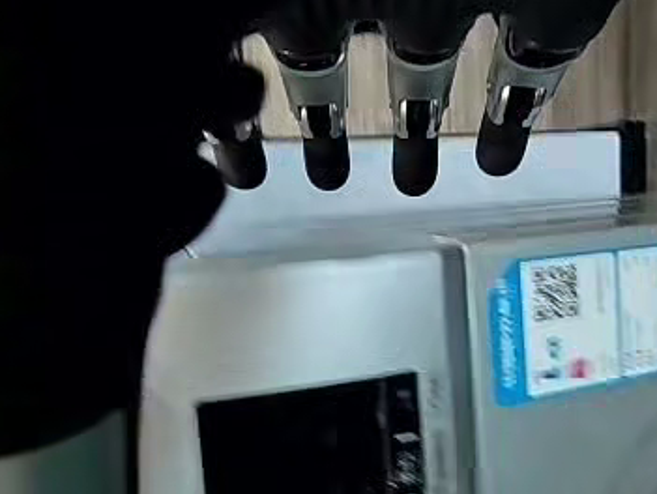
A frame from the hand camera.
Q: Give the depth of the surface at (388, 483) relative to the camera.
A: From the lens, the surface at (388, 483) is about 247 millimetres away.
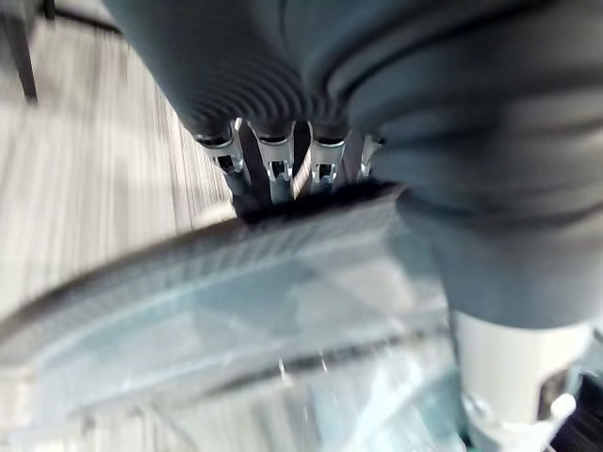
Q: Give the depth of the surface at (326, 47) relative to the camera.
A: From the lens, the surface at (326, 47) is about 54 millimetres away.
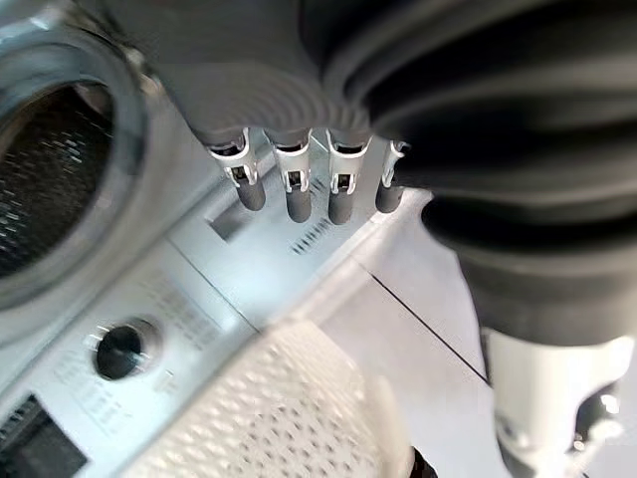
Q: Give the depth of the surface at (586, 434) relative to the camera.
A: From the lens, the surface at (586, 434) is about 84 millimetres away.
